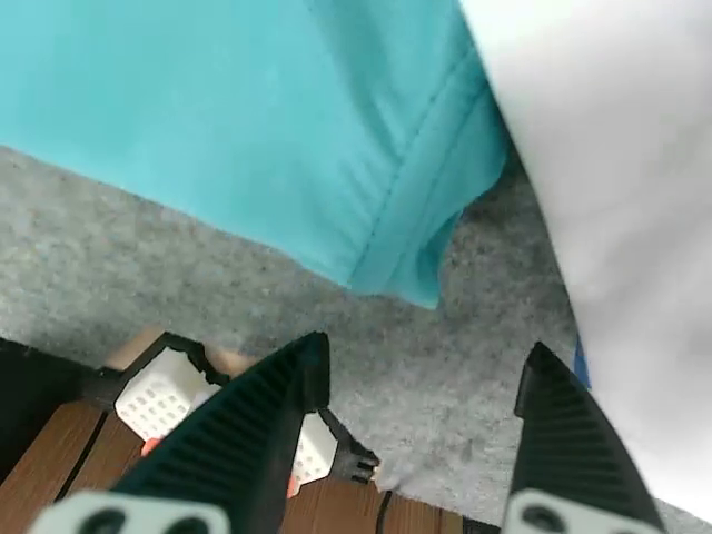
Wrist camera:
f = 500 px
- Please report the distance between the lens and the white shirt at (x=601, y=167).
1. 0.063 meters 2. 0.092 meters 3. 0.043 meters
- 2.
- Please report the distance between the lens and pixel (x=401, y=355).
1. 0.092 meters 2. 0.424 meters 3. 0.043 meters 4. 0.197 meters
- 4.
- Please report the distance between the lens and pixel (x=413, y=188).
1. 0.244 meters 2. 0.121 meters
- 2.
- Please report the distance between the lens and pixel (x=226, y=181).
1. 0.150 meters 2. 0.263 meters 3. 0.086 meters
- 1.
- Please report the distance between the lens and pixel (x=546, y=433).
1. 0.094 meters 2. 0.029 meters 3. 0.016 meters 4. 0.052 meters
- 1.
